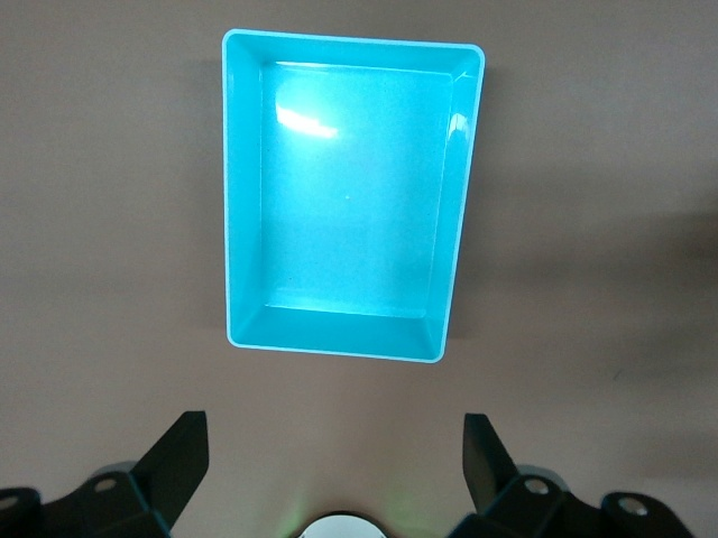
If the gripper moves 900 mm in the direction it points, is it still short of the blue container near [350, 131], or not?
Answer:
nope
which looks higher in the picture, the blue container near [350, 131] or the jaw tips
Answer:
the blue container near [350, 131]
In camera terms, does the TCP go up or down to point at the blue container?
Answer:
up
